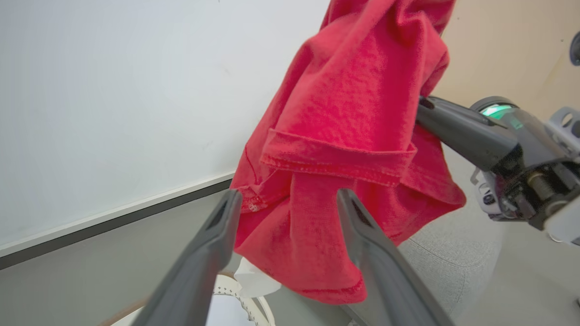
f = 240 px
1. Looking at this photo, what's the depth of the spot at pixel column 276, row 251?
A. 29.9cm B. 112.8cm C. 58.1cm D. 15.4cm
D
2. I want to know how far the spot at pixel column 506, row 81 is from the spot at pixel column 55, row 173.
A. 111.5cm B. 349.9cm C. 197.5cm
C
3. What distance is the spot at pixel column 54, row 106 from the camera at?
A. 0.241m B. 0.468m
B
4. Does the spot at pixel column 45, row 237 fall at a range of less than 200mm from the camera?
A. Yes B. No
B
